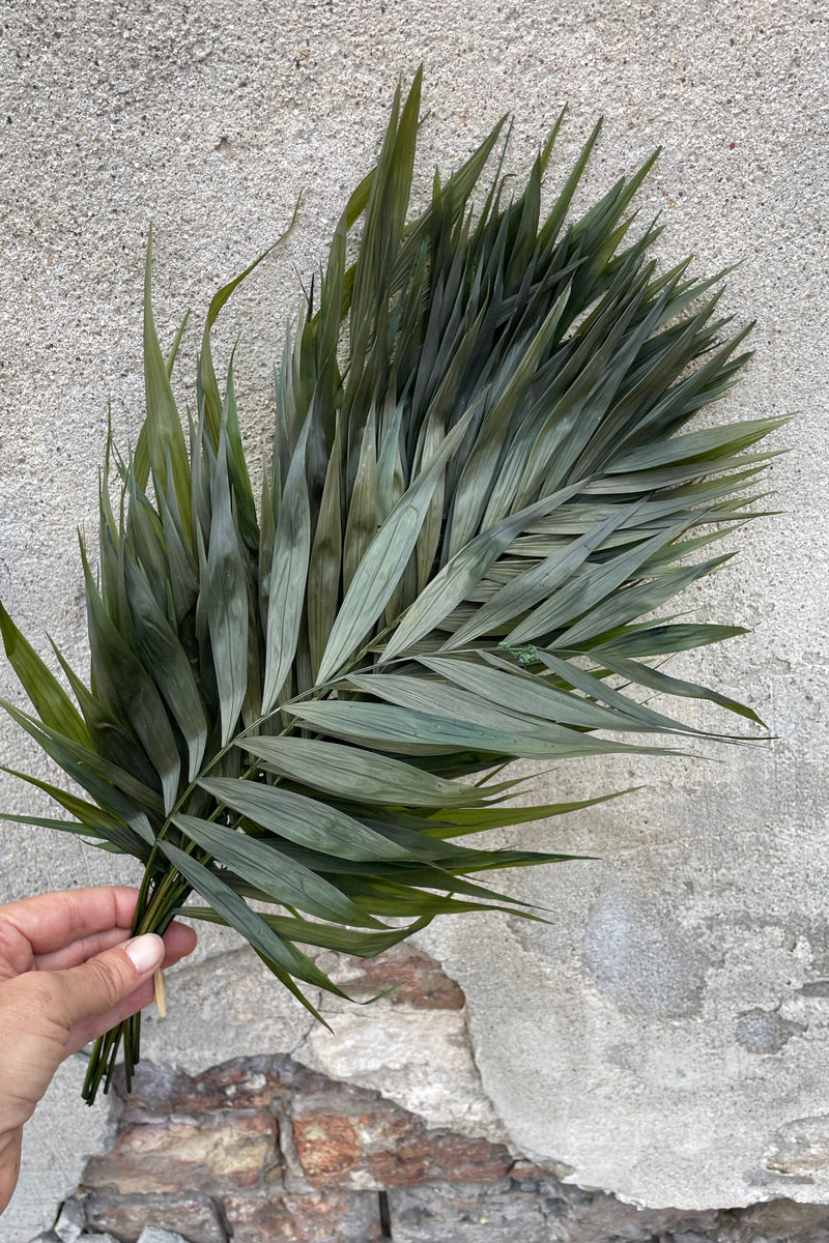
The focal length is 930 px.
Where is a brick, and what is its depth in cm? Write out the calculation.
Location: (384, 1145)
Opposite edges: (294, 1127), (509, 1167)
Span in the image = sqrt((509 - 294)**2 + (1167 - 1127)**2) = 219 px
Actual span ~ 19.0 cm
Depth = focal length * actual span / span in the image = 930 * 19.0 / 219 = 80.7 cm
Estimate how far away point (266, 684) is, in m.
0.541
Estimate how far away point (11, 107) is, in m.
0.654
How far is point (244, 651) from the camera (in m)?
0.539
